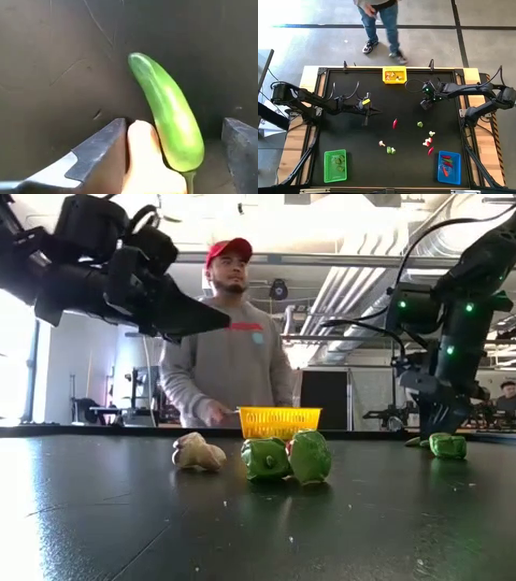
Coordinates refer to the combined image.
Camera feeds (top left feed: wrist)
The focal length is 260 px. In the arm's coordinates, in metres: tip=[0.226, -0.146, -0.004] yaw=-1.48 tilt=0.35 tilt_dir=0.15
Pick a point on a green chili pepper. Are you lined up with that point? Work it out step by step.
Green chili pepper: pixel (166, 110)
Going straight down, the gripper lands at: (178, 130)
Error right in the picture ≈ -0.005 m
Error up in the picture ≈ 0.009 m
Picture right, in the arm's axes = (cos(yaw), sin(yaw)) = (cos(-1.48), sin(-1.48)) = (0.091, -0.996)
Picture up, in the arm's axes = (-sin(yaw), cos(yaw)) = (0.996, 0.091)
Move = error right * picture right + error up * picture up = -0.005 * (0.091, -0.996) + 0.009 * (0.996, 0.091) = (0.009, 0.006) m
Goal = tip + move = (0.226, -0.146) + (0.009, 0.006) = (0.235, -0.140) m
Length of the move = sqrt(0.009^2 + 0.006^2) = 0.011 m
Lined up (within 0.02 m)? 0.011 < 0.02, so yes
